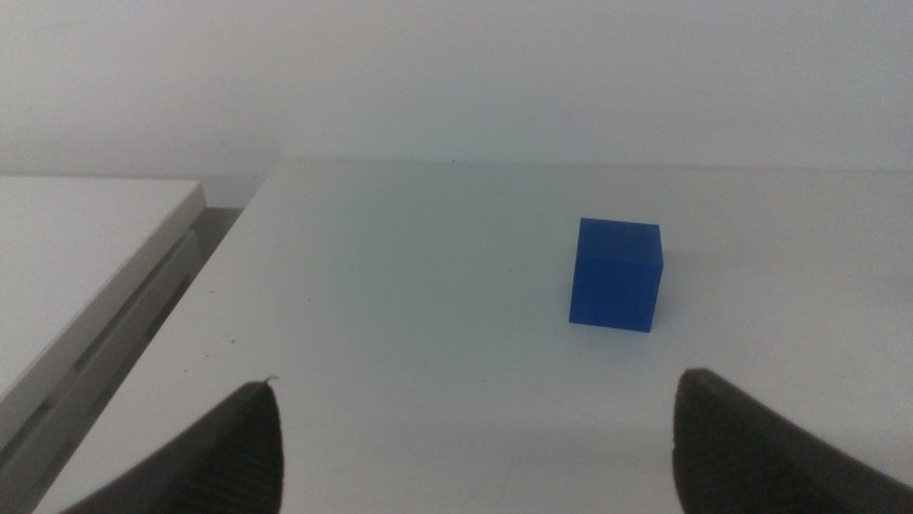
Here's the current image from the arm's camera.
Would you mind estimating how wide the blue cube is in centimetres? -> 4.8 cm
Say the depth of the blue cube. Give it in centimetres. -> 38.2 cm
